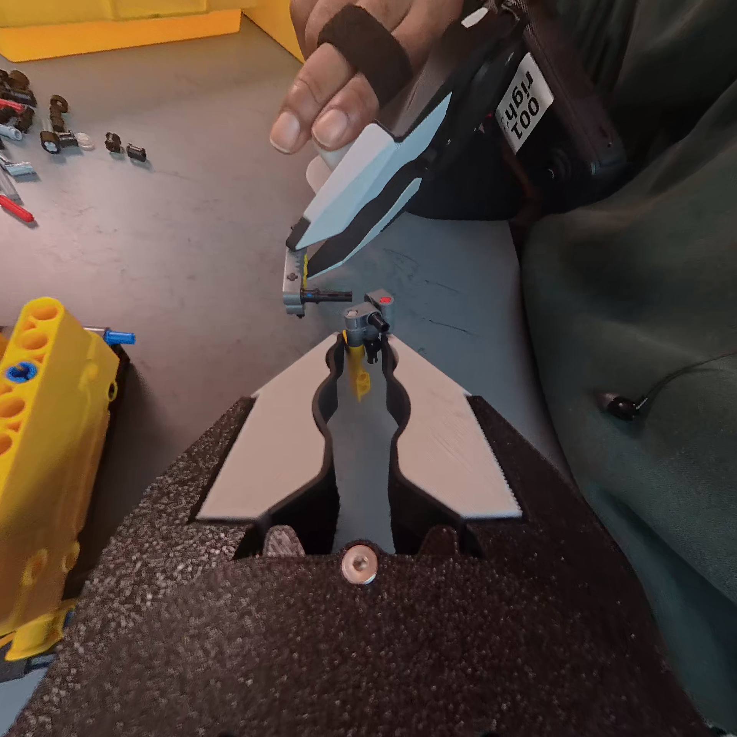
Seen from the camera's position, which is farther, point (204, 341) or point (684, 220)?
point (684, 220)

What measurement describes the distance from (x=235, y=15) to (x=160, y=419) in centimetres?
35.3

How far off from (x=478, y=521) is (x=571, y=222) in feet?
0.968

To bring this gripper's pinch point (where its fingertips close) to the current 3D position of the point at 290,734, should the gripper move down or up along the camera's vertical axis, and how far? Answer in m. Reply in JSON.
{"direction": "down", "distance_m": 0.058}

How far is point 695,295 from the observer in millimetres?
170

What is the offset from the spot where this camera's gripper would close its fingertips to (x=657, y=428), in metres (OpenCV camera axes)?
(0.154, 0.046, 0.012)

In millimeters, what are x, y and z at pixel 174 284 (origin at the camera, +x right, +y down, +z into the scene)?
(-105, -46, 167)

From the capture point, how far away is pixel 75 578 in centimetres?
9.8

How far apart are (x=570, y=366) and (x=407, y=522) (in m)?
0.188

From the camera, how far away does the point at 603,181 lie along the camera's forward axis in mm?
165

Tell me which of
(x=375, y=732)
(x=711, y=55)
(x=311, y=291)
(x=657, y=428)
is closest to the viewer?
(x=375, y=732)

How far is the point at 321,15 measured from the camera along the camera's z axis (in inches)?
5.80

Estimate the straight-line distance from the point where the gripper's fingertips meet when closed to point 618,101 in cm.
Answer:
31.2

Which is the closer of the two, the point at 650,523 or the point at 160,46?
the point at 650,523

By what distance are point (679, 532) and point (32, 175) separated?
1.238 feet

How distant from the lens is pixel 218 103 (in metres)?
0.236

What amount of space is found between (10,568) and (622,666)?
0.112 meters

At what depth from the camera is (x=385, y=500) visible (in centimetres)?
16.1

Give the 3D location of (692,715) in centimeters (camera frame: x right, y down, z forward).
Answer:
(4.3, 4.6, 4.1)

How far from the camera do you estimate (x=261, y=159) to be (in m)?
0.230

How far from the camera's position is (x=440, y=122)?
0.511 feet

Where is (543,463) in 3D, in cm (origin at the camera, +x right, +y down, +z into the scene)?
(4.3, 2.3, 7.5)

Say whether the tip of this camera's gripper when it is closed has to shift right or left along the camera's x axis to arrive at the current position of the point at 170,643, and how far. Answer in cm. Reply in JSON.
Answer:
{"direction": "left", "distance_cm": 2.8}

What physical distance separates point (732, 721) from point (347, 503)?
24.8cm

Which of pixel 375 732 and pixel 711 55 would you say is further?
pixel 711 55

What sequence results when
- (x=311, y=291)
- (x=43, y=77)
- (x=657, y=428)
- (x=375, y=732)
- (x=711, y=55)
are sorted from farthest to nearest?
1. (x=711, y=55)
2. (x=43, y=77)
3. (x=657, y=428)
4. (x=311, y=291)
5. (x=375, y=732)

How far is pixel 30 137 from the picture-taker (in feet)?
0.560
